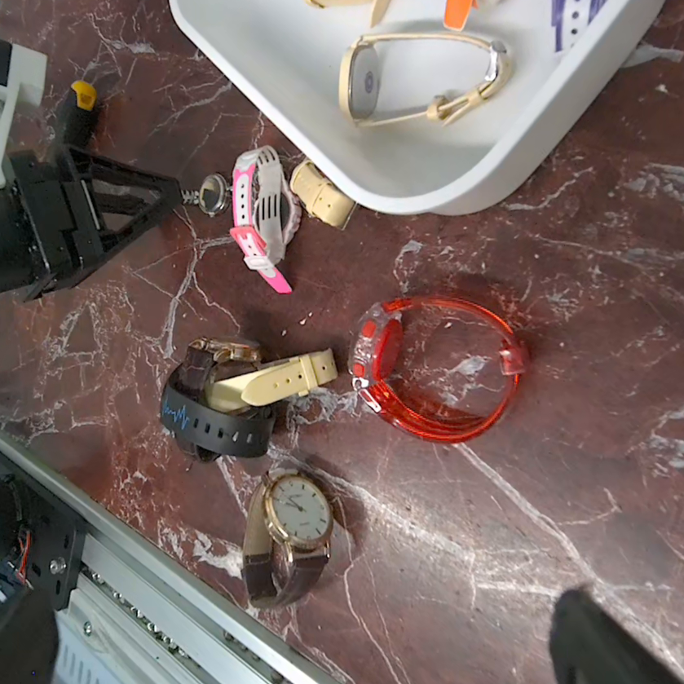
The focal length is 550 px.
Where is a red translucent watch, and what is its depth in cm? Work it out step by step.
Location: (379, 337)
Edges: (404, 429), (464, 300)
Size in the image = √((464 - 404)² + (429 - 300)²) = 142 px
Real size ≈ 6.5 cm
Depth = focal length · real size / size in the image = 550 · 6.5 / 142 = 25.2 cm
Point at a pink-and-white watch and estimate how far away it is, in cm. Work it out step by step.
Location: (259, 232)
Edges: (263, 276), (268, 147)
Size in the image = √((268 - 263)² + (276 - 147)²) = 129 px
Real size ≈ 7.1 cm
Depth = focal length · real size / size in the image = 550 · 7.1 / 129 = 30.3 cm
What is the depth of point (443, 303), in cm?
24.9
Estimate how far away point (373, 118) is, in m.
0.30
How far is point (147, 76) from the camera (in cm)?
43.8
